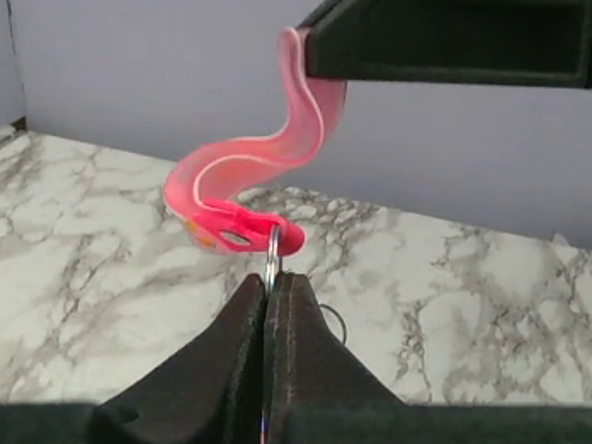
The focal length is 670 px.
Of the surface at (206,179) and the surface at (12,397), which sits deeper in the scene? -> The more distant is the surface at (12,397).
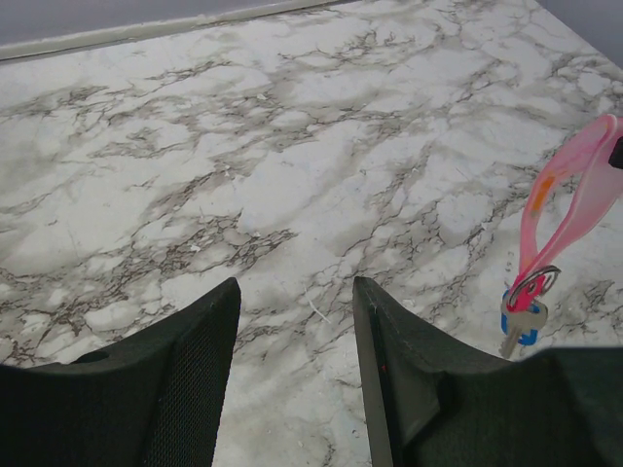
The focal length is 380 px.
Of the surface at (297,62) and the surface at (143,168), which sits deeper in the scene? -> The more distant is the surface at (297,62).
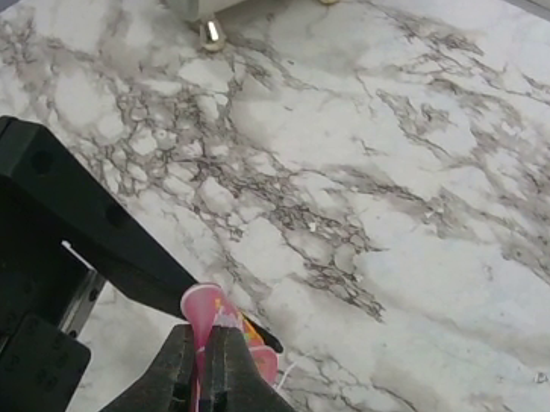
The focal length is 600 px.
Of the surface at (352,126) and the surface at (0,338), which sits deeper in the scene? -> The more distant is the surface at (352,126).
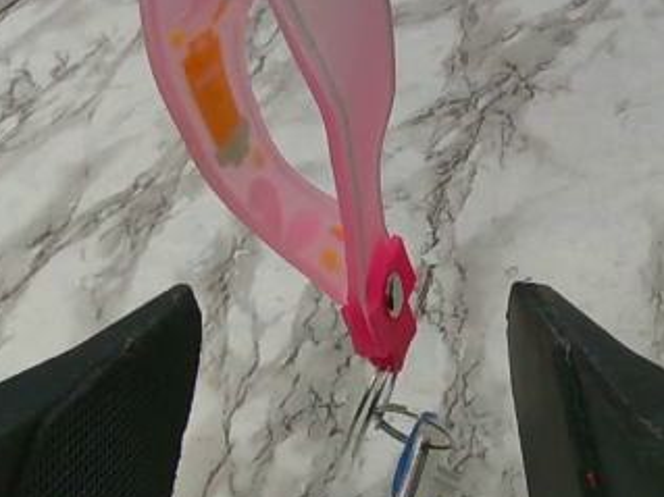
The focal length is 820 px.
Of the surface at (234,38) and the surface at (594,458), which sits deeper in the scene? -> The more distant is the surface at (234,38).
